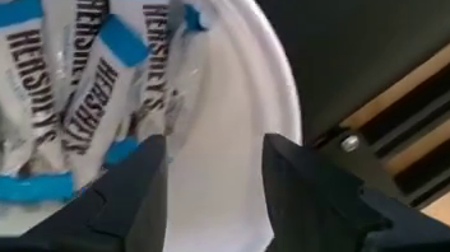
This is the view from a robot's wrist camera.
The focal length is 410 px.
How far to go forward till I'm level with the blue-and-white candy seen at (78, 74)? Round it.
That'd be 6 cm.
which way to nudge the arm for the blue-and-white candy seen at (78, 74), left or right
Left, I think.
